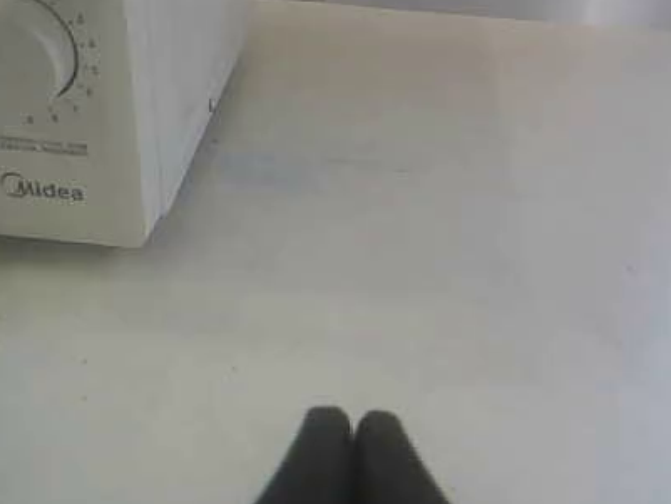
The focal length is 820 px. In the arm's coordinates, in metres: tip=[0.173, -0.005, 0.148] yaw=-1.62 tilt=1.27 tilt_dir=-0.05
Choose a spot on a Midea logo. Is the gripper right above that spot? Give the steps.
Midea logo: pixel (42, 186)
Where the gripper would land: below the picture
Gap right in the picture ≈ -0.130 m
Gap up in the picture ≈ 0.225 m
Picture right, in the arm's axes = (cos(yaw), sin(yaw)) = (cos(-1.62), sin(-1.62)) = (-0.049, -0.999)
Picture up, in the arm's axes = (-sin(yaw), cos(yaw)) = (0.999, -0.049)
Move = gap right * picture right + gap up * picture up = -0.130 * (-0.049, -0.999) + 0.225 * (0.999, -0.049) = (0.231, 0.119) m
New position = tip + move = (0.173, -0.005) + (0.231, 0.119) = (0.404, 0.114) m
Length of the move = sqrt(0.231^2 + 0.119^2) = 0.260 m
Lined up (within 0.02 m)? 0.260 >= 0.02, so no
